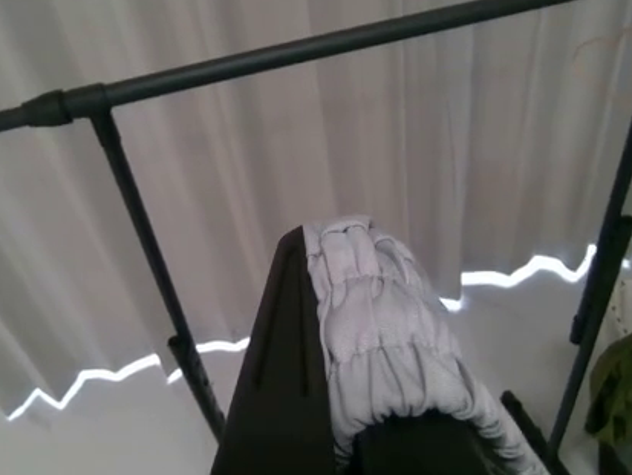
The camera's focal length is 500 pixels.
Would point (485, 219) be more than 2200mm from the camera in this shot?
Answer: no
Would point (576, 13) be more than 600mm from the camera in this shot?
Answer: yes
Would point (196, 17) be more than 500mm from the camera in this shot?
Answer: yes
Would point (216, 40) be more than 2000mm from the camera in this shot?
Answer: no
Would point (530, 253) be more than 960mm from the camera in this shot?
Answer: yes
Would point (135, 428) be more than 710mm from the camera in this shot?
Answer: yes
